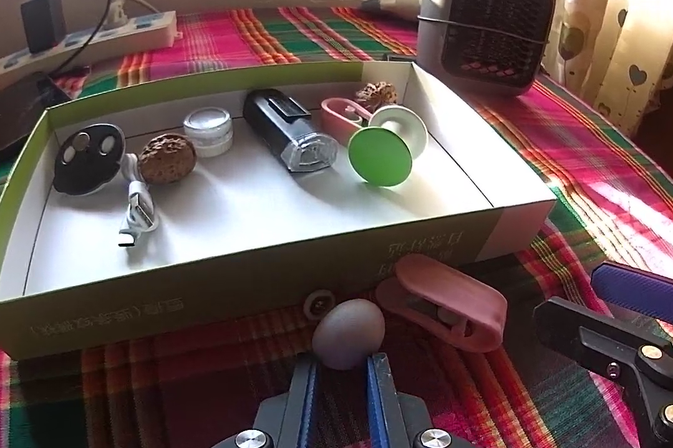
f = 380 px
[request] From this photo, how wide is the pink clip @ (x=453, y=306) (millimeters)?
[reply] 25 mm
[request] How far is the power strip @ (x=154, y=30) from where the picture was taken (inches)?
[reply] 11.7 in
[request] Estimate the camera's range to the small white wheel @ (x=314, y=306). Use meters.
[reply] 0.142 m
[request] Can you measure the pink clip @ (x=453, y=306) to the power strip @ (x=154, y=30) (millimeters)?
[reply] 377 mm
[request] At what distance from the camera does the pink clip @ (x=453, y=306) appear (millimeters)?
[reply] 126 mm
